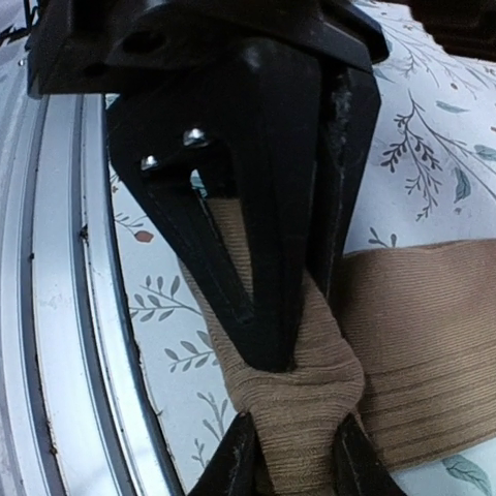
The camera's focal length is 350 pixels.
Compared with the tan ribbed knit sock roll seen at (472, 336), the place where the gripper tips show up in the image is lower.
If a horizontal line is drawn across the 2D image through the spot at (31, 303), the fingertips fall below it.
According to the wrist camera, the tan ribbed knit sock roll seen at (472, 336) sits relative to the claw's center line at 7 millimetres up.
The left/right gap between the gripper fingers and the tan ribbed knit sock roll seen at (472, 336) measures 67 millimetres right.
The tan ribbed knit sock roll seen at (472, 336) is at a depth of 117 millimetres.
